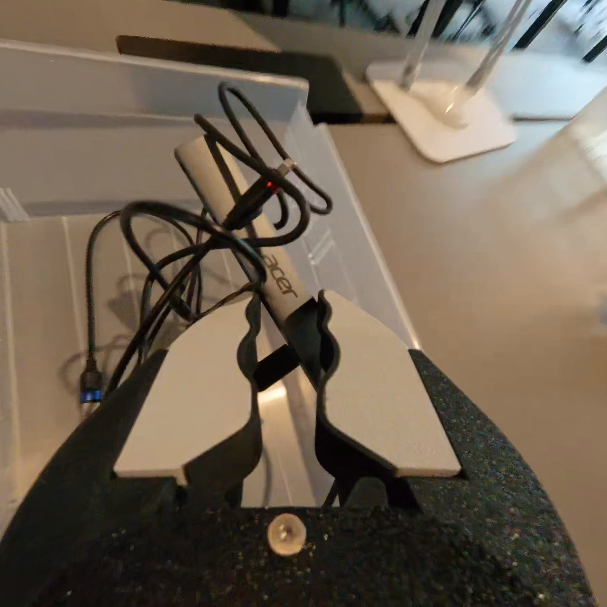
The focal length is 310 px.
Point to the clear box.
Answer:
[18, 232]

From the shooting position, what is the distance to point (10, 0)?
281mm

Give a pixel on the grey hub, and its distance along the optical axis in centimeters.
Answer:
(240, 228), 12.5 centimeters

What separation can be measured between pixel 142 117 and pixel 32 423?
18.6 cm

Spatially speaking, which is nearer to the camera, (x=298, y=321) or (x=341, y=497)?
(x=298, y=321)

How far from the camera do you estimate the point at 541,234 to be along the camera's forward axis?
43.2cm

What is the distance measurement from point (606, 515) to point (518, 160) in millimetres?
451

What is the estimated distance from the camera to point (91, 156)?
19.5cm

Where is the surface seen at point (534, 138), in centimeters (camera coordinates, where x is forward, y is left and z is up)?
(53.8, -36.6, 26.0)

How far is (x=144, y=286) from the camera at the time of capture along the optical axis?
215mm

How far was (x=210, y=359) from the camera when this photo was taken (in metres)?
0.087

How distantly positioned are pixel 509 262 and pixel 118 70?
1.335ft

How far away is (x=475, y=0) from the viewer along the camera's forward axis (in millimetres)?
2486

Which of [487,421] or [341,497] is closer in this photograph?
[487,421]

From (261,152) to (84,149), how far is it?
11.2 cm

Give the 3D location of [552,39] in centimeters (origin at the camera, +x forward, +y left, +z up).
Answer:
(342.8, -246.1, 260.3)

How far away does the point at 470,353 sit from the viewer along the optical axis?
0.999 ft

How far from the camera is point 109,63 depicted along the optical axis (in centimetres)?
15.9

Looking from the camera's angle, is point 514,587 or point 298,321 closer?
point 514,587
